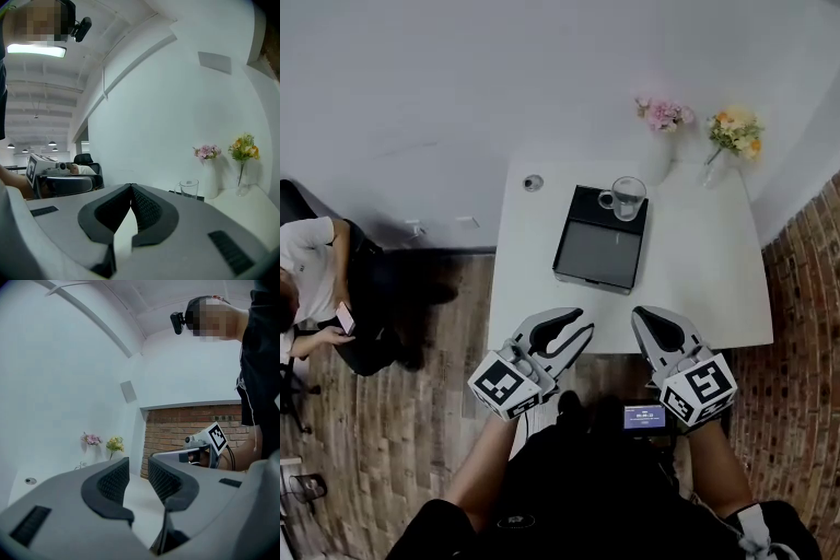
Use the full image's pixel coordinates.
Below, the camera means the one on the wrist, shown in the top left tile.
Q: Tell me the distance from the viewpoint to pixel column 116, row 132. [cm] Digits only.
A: 104.1
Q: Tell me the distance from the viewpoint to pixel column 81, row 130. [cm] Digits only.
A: 251.2
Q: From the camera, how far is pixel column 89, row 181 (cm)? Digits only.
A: 11.2
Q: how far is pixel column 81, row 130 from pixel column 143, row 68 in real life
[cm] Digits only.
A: 279.2
